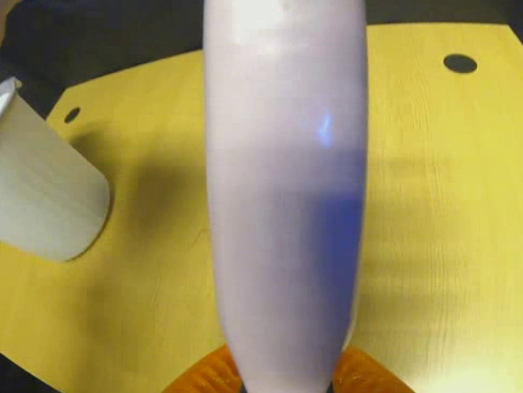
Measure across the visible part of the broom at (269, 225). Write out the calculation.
Actual size ≈ 3.8 cm
Endpoints: (210, 225), (362, 225)
Apparent size = 362 − 210 = 152 px
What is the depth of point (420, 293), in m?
0.29
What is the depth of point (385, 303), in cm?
29.3
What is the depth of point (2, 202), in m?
0.30
